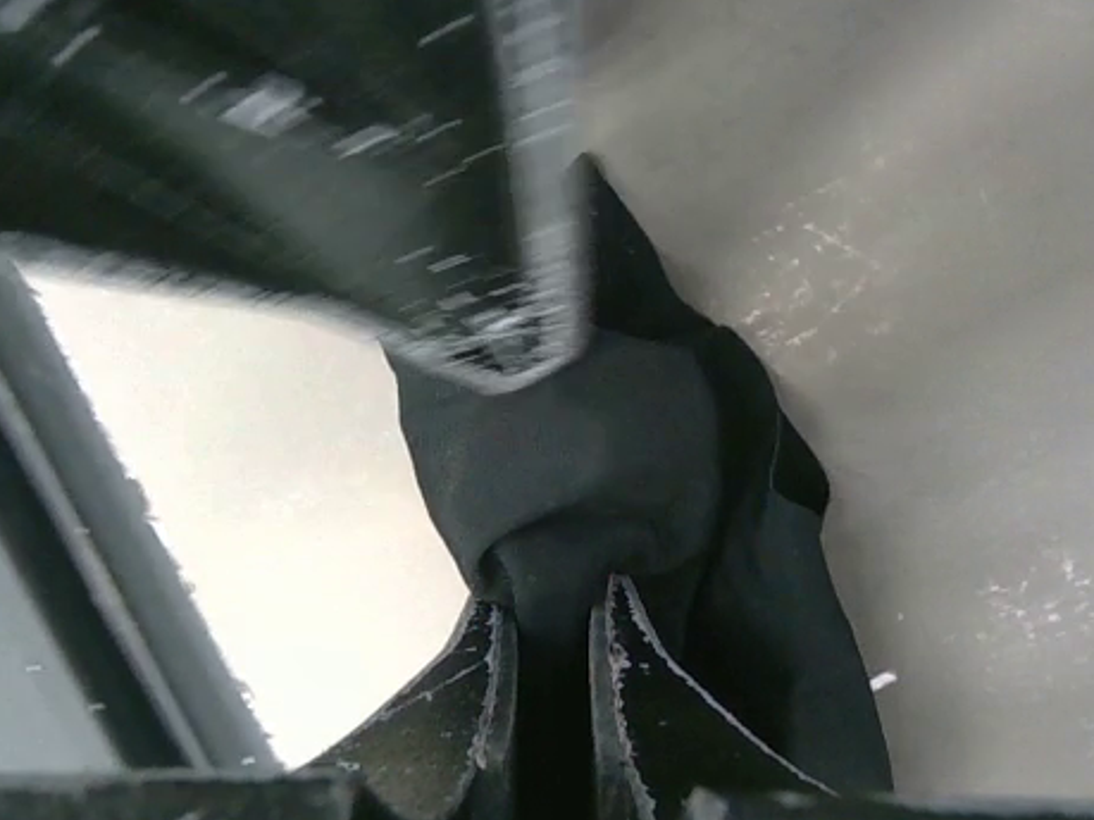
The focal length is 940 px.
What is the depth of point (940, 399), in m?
0.137
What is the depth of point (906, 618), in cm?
14.5
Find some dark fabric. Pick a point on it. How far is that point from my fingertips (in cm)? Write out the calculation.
Where the fingertips would meet: pixel (565, 595), depth ≈ 14.9 cm
Dark fabric: pixel (649, 461), depth ≈ 13.5 cm
Ahead = object depth - fingertip depth = 13.5 - 14.9 = -1.4 cm
Right of the fingertips ≈ 1.2 cm
Down from the fingertips ≈ -2.1 cm
Straight-line distance = sqrt(ahead^2 + right^2 + down^2) = sqrt((-1.4)^2 + 1.2^2 + (-2.1)^2) = 2.8 cm
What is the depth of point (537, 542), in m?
0.131
